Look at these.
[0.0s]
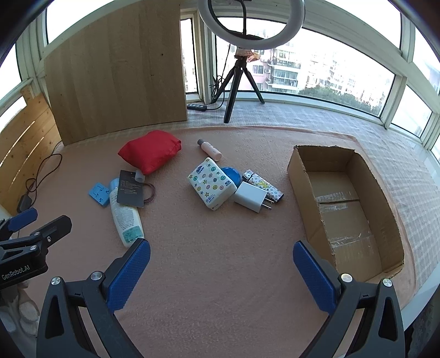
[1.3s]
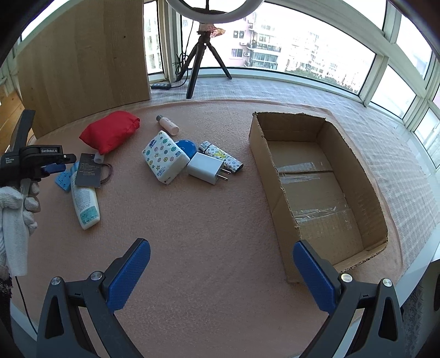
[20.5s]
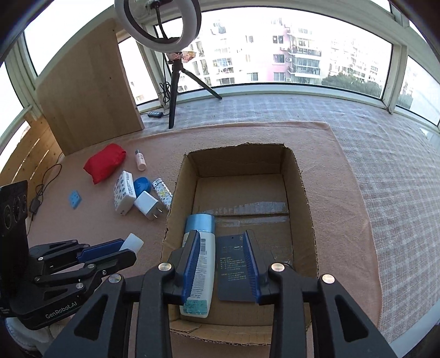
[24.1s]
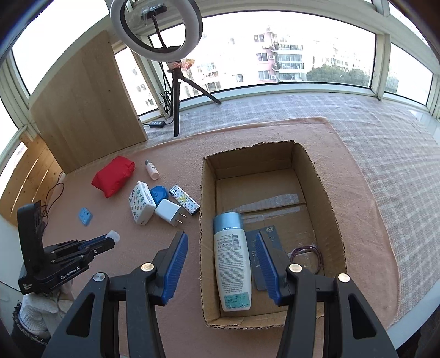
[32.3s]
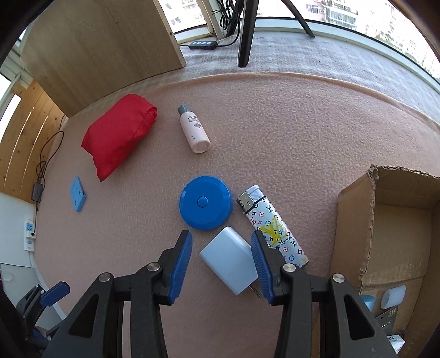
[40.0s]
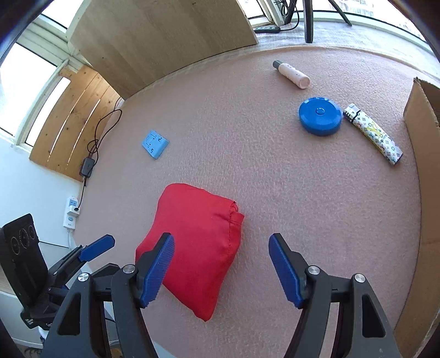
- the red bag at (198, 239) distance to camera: 5.6 inches
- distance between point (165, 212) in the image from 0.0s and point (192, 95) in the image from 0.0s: 17.5 inches
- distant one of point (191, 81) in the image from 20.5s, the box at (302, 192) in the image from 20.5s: Point (191, 81) in the image from 20.5s
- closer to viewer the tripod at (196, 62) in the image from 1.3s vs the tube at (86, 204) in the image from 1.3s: The tube
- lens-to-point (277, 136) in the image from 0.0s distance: 15.5 inches
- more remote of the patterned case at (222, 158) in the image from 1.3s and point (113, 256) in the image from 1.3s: The patterned case at (222, 158) in the image from 1.3s
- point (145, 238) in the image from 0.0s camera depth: 9.7 inches
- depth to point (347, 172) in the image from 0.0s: 12.0 inches
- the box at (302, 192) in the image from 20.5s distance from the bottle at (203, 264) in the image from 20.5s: 5.9 inches
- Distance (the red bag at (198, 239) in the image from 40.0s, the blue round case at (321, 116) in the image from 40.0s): 6.8 inches
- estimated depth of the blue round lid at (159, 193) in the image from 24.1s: 13.0 inches
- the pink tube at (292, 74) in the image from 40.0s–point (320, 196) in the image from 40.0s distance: 6.3 inches
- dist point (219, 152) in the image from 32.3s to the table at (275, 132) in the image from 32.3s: 2.4 inches
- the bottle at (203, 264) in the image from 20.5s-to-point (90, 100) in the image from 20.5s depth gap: 7.4 inches
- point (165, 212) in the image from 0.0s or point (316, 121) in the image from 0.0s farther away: Point (316, 121) in the image from 0.0s
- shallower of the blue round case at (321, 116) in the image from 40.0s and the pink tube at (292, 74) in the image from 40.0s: The blue round case
